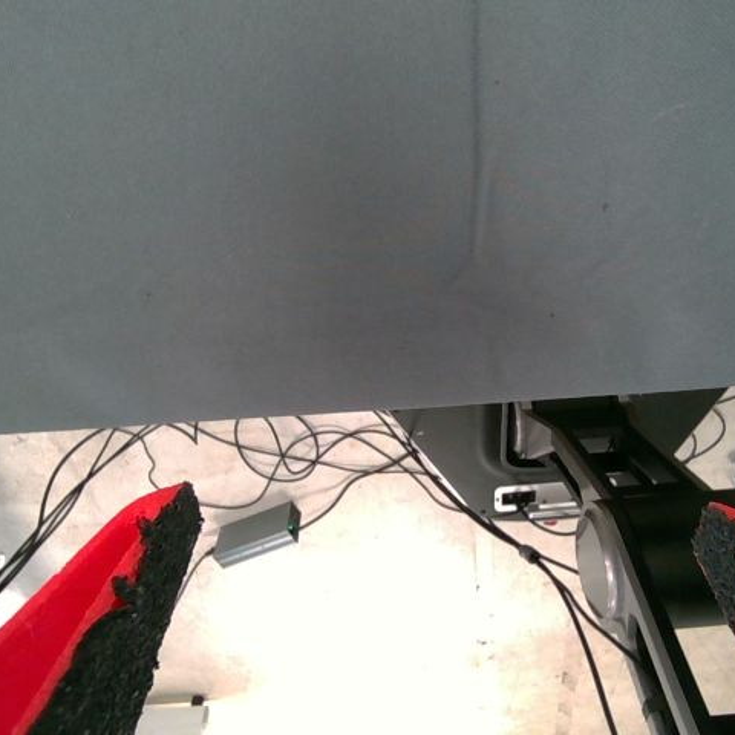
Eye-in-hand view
Query: What gripper opening do I need for the small grey box at (258, 536)?
Result: roughly 0.09 meters
Query: What's the overall length of the small grey box at (258, 536)?
Result: roughly 0.22 meters
